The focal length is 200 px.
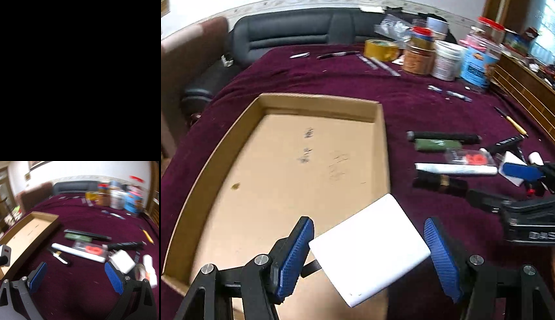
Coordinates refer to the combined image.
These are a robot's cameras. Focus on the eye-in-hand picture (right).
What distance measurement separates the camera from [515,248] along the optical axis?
0.575ft

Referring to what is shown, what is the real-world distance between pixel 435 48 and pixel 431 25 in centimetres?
12.2

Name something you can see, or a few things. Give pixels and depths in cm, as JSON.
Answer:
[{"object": "maroon-clothed bench", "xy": [431, 105], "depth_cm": 37.7}, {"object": "shallow cardboard tray", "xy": [214, 157], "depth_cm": 19.6}]

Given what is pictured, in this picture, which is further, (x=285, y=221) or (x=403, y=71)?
(x=403, y=71)

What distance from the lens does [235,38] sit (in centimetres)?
108.3

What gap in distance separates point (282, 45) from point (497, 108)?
1401mm

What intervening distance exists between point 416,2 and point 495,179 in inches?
66.79

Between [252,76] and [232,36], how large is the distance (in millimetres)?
1235

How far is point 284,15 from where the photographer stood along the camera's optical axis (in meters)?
1.106

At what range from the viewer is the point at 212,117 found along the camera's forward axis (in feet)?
0.966

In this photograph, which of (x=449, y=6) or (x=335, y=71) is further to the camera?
(x=449, y=6)

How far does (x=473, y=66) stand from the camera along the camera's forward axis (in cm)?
42.7

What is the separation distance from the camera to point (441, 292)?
0.480 ft

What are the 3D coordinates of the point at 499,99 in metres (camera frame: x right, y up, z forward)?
(0.414, 0.186, 0.462)

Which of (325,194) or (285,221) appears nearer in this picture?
(285,221)

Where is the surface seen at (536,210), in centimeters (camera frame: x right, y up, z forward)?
(13.5, -3.7, 10.2)

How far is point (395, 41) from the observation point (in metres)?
1.211

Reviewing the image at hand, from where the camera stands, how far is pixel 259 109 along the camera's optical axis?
294 mm
